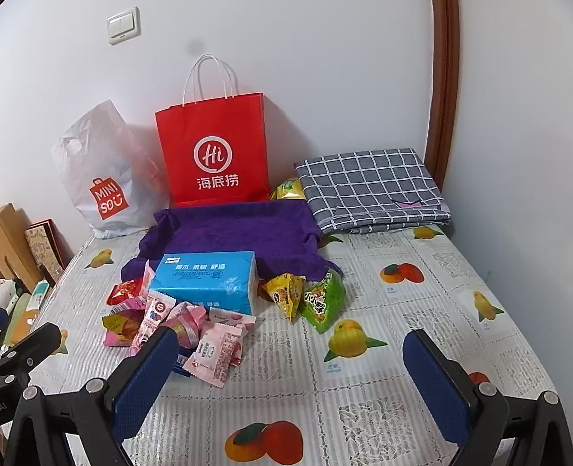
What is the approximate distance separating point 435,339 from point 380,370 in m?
0.098

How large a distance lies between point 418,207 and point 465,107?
30.8cm

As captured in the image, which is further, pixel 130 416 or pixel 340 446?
pixel 340 446

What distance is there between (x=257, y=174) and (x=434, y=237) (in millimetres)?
413

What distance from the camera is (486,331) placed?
0.984ft

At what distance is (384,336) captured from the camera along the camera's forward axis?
32.7 cm

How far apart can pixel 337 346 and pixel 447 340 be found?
16.0cm

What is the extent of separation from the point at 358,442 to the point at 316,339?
150 millimetres

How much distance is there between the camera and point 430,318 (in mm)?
341

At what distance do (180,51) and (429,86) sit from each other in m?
0.644

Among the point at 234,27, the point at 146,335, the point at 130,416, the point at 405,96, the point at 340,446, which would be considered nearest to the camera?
the point at 130,416

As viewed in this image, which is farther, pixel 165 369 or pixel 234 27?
pixel 234 27

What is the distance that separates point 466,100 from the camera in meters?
0.501

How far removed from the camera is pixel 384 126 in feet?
2.108

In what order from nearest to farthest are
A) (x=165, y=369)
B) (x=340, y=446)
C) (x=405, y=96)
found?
(x=165, y=369)
(x=340, y=446)
(x=405, y=96)

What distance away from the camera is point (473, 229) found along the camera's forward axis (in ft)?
1.868

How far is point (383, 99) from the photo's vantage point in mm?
602

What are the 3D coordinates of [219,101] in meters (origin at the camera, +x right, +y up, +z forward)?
(-0.135, 0.269, 0.485)

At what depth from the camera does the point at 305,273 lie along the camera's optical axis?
1.408 ft

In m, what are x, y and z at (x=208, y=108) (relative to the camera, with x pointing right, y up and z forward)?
(-0.159, 0.256, 0.489)

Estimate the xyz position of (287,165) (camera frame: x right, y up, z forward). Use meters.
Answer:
(0.003, 0.176, 0.686)

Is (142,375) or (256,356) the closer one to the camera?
(142,375)

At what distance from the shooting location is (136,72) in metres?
0.496
